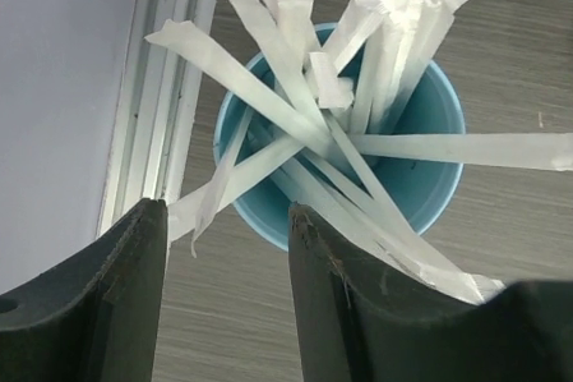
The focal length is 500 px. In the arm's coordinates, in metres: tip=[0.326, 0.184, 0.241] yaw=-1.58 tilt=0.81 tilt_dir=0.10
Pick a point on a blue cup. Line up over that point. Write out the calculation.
Blue cup: pixel (421, 187)
Going straight down, the gripper lands at: (243, 183)
Gap right in the picture ≈ 0.079 m
Gap up in the picture ≈ -0.005 m
Picture right, in the arm's axes = (cos(yaw), sin(yaw)) = (cos(-1.58), sin(-1.58)) = (-0.009, -1.000)
Picture up, in the arm's axes = (-sin(yaw), cos(yaw)) = (1.000, -0.009)
Move = gap right * picture right + gap up * picture up = 0.079 * (-0.009, -1.000) + (-0.005) * (1.000, -0.009) = (-0.006, -0.079) m
Target = tip + move = (0.326, 0.184) + (-0.006, -0.079) = (0.320, 0.105) m
Distance to move = sqrt((-0.006)^2 + (-0.079)^2) = 0.079 m
Lined up to begin with (within 0.02 m)? 0.079 >= 0.02, so no
